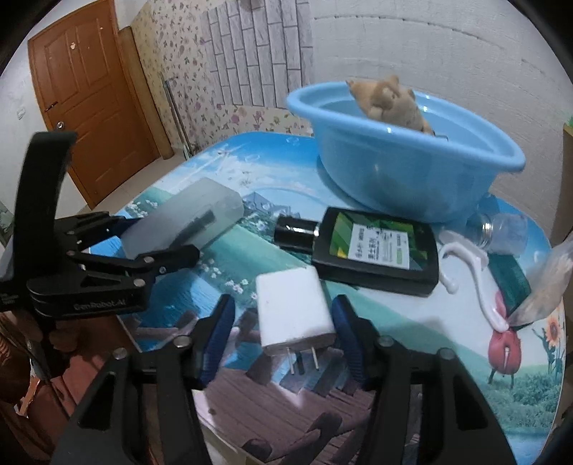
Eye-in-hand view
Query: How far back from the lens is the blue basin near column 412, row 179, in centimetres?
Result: Roughly 12.9 centimetres.
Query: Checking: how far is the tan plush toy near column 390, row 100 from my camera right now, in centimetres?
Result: Roughly 13.0 centimetres from the viewpoint.
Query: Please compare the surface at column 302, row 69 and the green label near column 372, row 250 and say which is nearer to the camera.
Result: The green label near column 372, row 250, it seems.
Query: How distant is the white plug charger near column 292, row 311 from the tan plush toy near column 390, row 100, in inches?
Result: That's roughly 6.6 inches.
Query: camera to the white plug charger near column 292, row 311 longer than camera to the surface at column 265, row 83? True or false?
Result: False
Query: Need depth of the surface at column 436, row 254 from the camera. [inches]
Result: Roughly 4.8 inches from the viewpoint.
